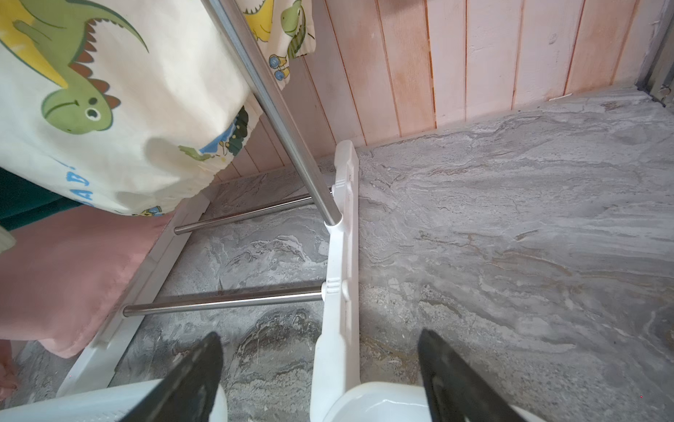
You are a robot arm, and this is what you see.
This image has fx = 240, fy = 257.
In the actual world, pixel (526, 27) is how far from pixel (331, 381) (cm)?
About 48 centimeters
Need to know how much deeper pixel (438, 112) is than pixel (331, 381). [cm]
About 23 centimeters
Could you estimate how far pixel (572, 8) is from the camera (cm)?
About 33 centimeters
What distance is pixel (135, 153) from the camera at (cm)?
About 18 centimeters
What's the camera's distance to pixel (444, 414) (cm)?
About 8 centimeters
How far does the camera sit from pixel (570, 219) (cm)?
About 27 centimeters
